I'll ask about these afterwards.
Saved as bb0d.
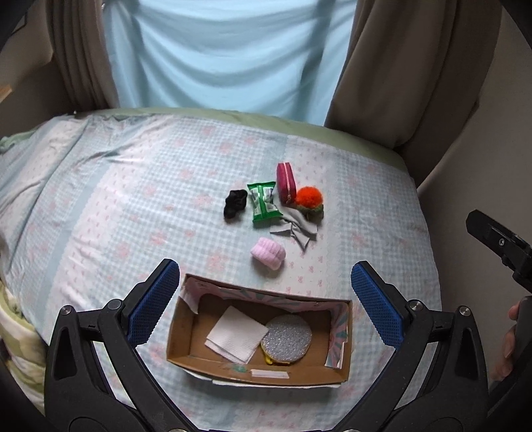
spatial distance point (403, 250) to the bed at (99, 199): 953 mm
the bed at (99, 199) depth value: 493 mm
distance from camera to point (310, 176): 620 mm
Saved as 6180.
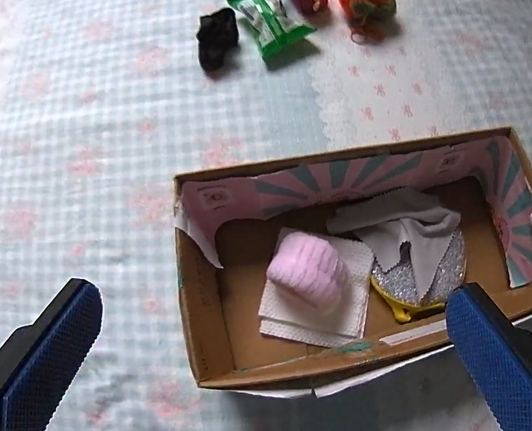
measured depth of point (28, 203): 440 mm
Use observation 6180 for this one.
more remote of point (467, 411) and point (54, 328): point (467, 411)
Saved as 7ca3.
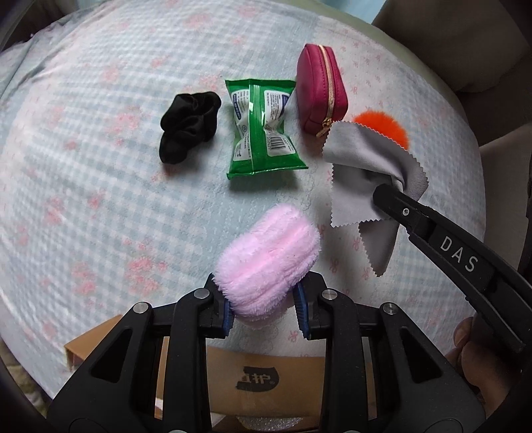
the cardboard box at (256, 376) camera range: 139 mm
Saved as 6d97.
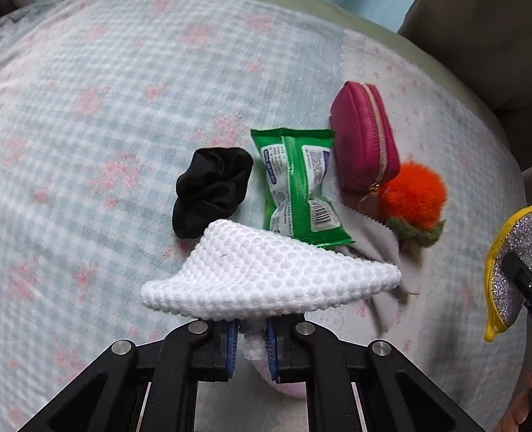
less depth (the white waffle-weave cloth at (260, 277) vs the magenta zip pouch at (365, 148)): the white waffle-weave cloth
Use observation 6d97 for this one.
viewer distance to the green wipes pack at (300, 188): 185 mm
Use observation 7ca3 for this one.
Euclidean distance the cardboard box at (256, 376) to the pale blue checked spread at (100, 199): 244 mm
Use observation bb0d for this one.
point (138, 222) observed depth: 474 mm
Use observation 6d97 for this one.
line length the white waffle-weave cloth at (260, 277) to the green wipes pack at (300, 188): 116 mm
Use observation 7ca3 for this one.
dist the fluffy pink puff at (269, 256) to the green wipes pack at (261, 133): 125 mm
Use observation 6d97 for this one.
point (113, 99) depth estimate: 213 mm
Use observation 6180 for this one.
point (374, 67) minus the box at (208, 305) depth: 126 mm
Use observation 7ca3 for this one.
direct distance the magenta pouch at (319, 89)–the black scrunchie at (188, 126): 126 mm
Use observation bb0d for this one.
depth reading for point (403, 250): 500 mm
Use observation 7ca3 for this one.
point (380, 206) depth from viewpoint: 131 mm
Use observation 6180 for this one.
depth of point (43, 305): 401 mm
